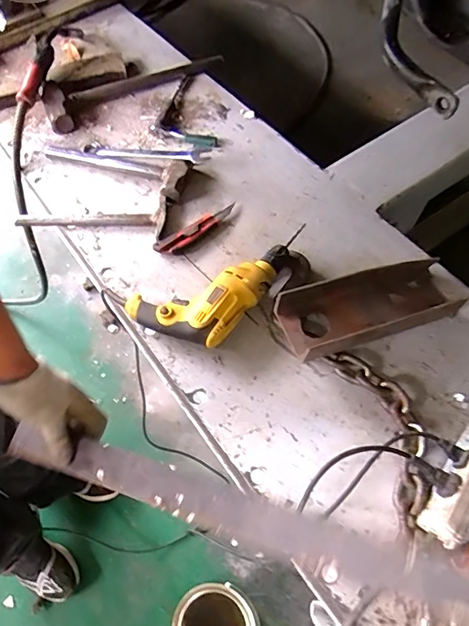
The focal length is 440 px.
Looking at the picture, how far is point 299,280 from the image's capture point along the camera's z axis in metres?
0.768

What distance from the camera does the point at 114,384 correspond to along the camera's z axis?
1.245 m

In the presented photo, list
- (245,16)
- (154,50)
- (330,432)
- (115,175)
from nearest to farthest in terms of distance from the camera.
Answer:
(330,432)
(115,175)
(154,50)
(245,16)

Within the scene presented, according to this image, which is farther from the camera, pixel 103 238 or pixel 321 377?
pixel 103 238

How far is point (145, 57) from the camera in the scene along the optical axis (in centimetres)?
118.5

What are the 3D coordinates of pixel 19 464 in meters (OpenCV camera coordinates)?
(-0.429, 0.304, 0.828)

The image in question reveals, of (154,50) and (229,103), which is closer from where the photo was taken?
(229,103)

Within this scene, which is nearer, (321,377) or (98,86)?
(321,377)

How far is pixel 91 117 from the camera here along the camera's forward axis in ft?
3.328

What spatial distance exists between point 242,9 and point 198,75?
1.323 metres

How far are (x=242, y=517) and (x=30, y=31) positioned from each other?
1.332 metres

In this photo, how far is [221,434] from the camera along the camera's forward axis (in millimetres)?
661

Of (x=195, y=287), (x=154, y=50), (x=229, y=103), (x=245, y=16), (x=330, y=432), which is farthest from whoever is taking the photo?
(x=245, y=16)

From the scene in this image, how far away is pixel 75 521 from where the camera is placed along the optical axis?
3.390ft

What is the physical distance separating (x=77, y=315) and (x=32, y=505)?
586mm

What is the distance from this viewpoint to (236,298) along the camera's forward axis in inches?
27.85

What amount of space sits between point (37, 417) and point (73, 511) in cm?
71.2

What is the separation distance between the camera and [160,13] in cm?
242.1

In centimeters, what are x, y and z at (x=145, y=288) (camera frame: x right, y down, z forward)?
(-16.2, -4.3, 79.2)

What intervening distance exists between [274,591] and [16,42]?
1532 millimetres

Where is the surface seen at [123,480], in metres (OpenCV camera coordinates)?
(-0.126, 0.189, 0.480)

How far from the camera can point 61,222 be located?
2.832 ft

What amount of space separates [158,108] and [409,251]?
25.03 inches
